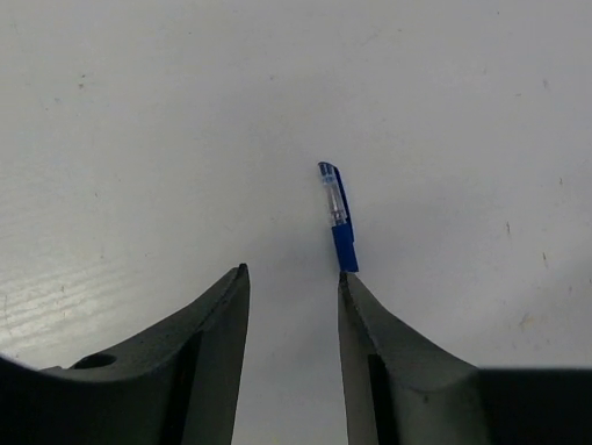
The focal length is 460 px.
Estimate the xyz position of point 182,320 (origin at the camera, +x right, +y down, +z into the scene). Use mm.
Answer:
(-25, 21, 100)

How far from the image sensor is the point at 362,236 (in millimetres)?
276

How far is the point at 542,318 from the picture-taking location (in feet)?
0.992

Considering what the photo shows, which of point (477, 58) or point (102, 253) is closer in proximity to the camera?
point (102, 253)

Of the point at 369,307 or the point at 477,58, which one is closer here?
the point at 369,307

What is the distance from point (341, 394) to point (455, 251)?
11.6cm

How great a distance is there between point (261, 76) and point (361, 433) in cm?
23.1

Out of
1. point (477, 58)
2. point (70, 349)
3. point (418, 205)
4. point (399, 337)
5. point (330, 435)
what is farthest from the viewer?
point (477, 58)

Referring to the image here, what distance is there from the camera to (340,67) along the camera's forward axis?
0.943 feet

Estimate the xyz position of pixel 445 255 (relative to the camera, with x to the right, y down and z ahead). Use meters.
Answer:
(0.096, 0.021, 0.289)

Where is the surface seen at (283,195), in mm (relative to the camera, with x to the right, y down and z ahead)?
(-7, -16, 266)

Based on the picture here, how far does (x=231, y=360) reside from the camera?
119 mm

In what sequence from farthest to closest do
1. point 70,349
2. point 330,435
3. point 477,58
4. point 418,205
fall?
point 477,58 → point 418,205 → point 330,435 → point 70,349

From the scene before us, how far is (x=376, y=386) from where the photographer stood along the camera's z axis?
6.6 cm

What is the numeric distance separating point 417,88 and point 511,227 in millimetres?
114

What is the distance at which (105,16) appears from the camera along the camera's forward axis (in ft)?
0.830

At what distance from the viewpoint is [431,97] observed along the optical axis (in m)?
0.303

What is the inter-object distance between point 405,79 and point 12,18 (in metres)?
0.229

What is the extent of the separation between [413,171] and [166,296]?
16.9 centimetres

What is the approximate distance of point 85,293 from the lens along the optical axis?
23.2cm

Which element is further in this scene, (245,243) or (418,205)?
(418,205)

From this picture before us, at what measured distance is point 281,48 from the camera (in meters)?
0.279

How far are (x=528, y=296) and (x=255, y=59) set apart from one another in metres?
0.237
